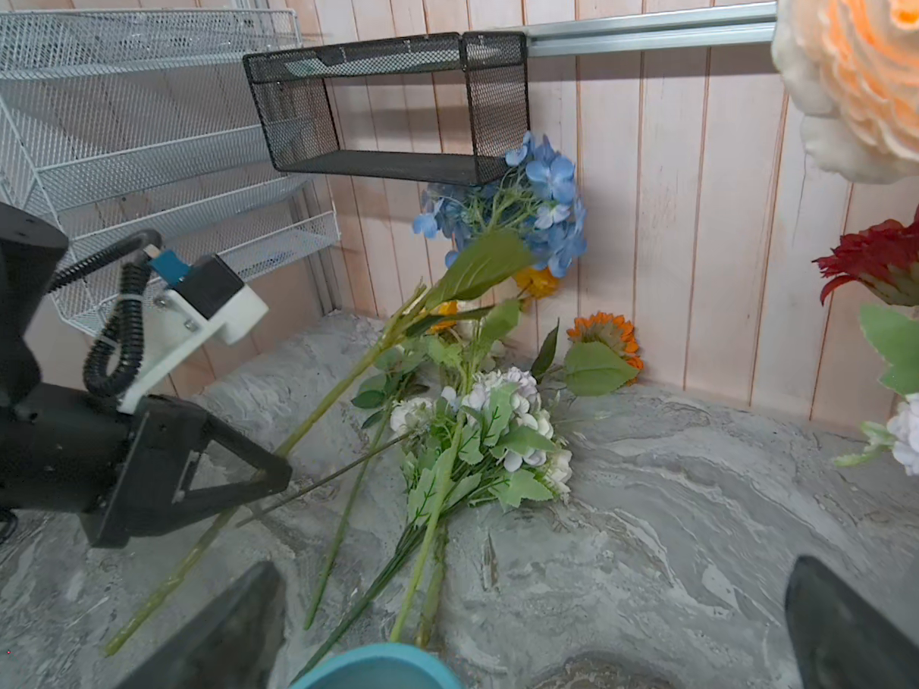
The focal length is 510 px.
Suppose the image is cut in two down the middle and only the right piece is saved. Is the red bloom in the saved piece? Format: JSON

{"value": "yes"}

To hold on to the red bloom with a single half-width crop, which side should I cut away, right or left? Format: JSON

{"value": "left"}

